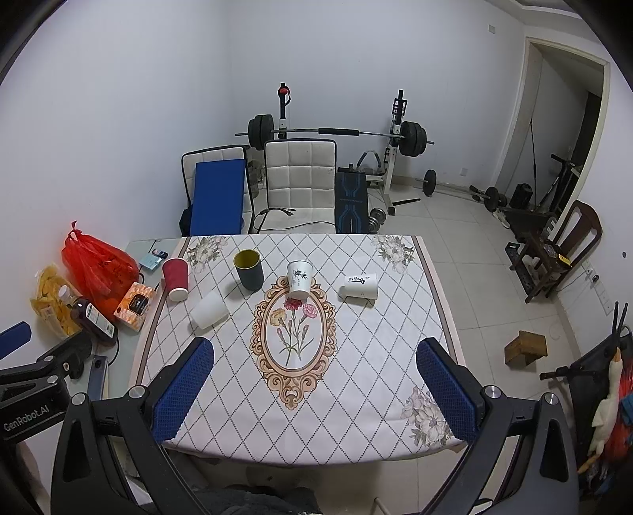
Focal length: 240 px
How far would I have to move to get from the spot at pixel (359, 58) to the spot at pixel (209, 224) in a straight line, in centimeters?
193.1 cm
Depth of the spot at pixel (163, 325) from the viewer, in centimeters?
60.0 cm
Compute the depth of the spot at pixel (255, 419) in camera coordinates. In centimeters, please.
45.3 cm
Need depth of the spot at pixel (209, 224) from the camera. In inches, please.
48.6 in
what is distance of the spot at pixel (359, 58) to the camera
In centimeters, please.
156.3 cm
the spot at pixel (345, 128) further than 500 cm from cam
No
